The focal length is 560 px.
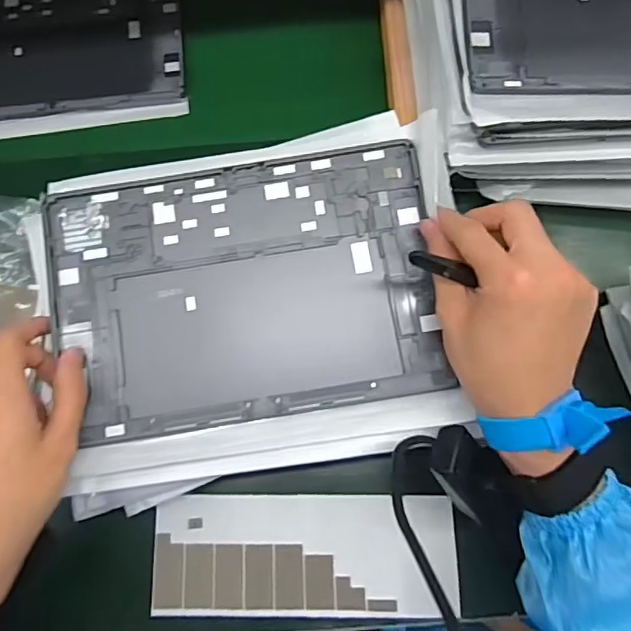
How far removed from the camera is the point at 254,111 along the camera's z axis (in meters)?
0.513

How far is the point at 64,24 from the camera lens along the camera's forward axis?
1.721ft

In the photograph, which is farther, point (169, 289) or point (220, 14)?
point (220, 14)

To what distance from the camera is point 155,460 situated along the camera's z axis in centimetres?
35.9

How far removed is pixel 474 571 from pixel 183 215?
12.80 inches

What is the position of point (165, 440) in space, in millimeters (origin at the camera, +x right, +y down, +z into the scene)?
(-96, 79, 354)

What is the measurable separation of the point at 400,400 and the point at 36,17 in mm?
514

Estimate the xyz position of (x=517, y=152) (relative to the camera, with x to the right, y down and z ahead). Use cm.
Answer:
(15.0, -12.2, 42.0)

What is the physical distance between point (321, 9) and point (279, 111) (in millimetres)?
119

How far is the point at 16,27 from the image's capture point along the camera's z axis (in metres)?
0.516

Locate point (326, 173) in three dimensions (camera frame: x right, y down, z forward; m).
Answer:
(0.008, -0.098, 0.377)

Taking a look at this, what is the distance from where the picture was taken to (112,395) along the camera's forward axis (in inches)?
13.79

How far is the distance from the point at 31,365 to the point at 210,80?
12.30 inches

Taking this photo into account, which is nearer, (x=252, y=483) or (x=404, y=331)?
(x=404, y=331)

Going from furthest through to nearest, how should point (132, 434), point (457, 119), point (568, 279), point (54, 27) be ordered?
point (54, 27)
point (457, 119)
point (132, 434)
point (568, 279)

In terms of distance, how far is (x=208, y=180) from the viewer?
14.55 inches

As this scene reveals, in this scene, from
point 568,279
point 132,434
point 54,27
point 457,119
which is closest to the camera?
point 568,279

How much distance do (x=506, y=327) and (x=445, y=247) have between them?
6.7 cm

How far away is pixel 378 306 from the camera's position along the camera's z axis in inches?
14.58

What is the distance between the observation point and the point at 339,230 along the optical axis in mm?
374

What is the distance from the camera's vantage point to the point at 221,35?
0.522 metres

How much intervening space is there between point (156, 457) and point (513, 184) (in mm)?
347

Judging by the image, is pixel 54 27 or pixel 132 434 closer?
pixel 132 434
